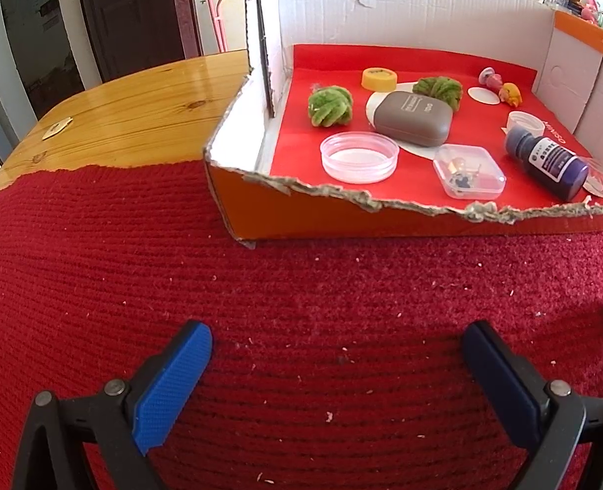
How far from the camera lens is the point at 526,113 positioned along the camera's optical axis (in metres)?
0.178

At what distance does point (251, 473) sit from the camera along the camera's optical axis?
0.082 metres

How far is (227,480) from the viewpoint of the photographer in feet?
0.266

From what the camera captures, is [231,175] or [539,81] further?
[539,81]

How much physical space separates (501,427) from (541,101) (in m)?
0.310

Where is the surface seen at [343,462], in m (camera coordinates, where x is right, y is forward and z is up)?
(0.012, 0.082, -0.073)

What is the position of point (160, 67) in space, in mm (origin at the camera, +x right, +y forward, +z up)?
(-213, 354, 253)

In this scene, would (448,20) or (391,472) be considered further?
(448,20)

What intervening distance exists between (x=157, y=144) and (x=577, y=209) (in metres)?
0.264

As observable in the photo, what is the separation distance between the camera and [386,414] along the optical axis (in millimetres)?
91

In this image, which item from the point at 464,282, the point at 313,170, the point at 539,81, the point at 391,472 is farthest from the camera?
the point at 539,81

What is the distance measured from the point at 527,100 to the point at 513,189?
0.165m

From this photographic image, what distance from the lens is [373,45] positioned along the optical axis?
227 millimetres

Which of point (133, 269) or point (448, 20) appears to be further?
point (448, 20)

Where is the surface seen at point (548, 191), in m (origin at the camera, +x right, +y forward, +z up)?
(0.147, 0.136, 0.032)

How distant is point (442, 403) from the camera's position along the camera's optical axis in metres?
0.089

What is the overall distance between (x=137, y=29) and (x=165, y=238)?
1048 mm

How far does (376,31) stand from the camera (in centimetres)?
21.7

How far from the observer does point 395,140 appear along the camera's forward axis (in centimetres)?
17.4

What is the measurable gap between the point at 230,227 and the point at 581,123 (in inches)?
11.59

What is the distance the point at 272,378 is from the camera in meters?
0.103

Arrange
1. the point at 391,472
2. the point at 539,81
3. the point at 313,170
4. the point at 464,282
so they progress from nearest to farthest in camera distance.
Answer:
the point at 391,472 < the point at 464,282 < the point at 313,170 < the point at 539,81

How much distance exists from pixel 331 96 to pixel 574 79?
234 mm
